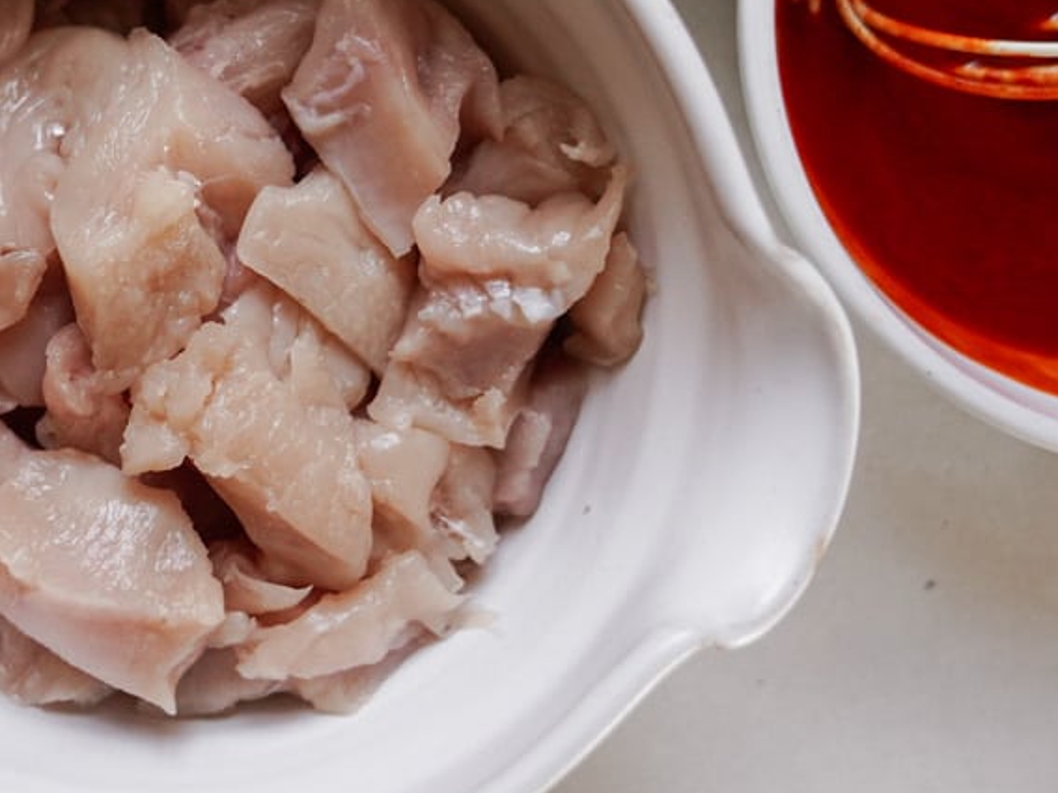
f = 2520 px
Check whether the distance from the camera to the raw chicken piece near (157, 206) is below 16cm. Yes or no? No.
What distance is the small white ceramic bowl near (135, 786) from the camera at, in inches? 14.5in.
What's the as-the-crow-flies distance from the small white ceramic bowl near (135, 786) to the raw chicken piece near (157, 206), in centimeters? 8.5cm.
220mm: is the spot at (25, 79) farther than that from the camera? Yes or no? Yes.
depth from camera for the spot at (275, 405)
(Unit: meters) 0.366m.
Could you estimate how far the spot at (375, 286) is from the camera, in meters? 0.379m.
